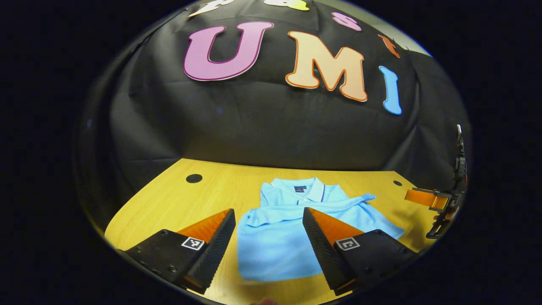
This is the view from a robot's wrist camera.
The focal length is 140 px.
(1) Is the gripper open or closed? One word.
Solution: Open
(2) please estimate depth for the wooden table at 169,208
Give it in centimeters. Tell me briefly.
Solution: Roughly 22.8cm from the viewpoint.
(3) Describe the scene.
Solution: A light blue collared shirt lies partly folded on a wooden table, with two dark and orange gripper fingers reaching towards it. Behind the table hangs a black cloth with large colourful letters on it. The view is round, with dark edges.
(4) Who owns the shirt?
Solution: I can't tell from the photo who owns it.
(5) For this image, determine the depth of the spot at 273,136. Give it in centimeters. Answer in a sentence.
Solution: The spot at 273,136 sits about 43.5cm away.
(6) I want to know how far the spot at 193,122 is from the camera. Give it in centimeters. Tell me briefly.
Solution: 39.2cm.
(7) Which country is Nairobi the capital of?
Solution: Kenya
(8) What's the depth to the light blue polo shirt at 275,237 in centimeters? Tell me briefly.
Solution: Depth: 20.8cm.
